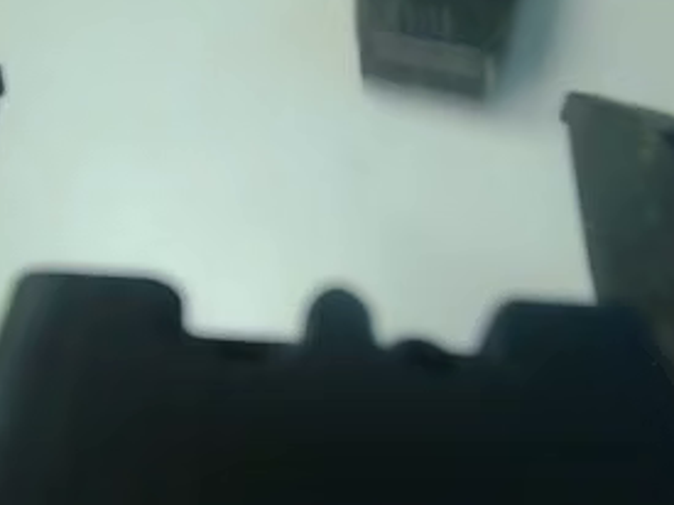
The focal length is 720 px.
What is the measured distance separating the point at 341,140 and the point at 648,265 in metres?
0.175

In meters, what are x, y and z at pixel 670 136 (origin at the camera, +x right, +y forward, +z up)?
(0.042, 0.093, 0.015)

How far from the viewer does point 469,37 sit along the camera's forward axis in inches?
9.38

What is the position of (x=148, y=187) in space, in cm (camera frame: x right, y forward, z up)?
(-6.9, 25.9, 2.3)

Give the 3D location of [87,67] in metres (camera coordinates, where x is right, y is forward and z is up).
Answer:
(-0.103, 0.285, 0.076)

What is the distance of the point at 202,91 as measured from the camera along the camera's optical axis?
0.275 meters

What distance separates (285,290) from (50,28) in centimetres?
16.3

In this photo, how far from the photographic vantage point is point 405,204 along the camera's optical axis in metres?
0.248

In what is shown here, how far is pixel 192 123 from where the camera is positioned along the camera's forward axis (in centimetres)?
26.9

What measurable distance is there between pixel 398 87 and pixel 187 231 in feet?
0.309

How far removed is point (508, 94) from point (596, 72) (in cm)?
3.3

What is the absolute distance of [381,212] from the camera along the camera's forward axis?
9.73 inches

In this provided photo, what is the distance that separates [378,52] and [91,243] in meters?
0.123

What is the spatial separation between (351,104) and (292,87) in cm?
2.5

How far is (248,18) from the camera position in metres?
0.289

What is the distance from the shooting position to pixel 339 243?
0.244 m

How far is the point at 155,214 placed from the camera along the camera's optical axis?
25.4 cm

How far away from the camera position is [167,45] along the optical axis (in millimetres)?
286
